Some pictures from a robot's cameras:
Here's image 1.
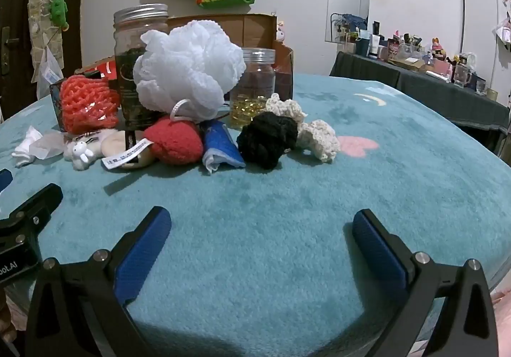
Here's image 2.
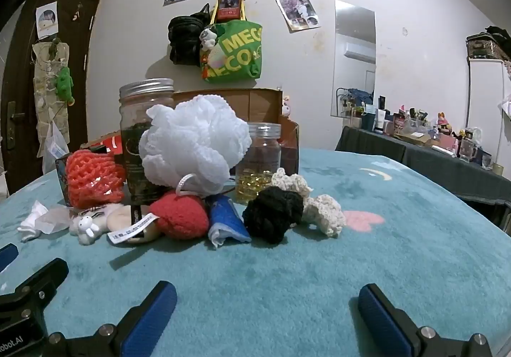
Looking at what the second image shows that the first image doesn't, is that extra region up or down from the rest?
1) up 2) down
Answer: 1) up
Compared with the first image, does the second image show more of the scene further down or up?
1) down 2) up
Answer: 2) up
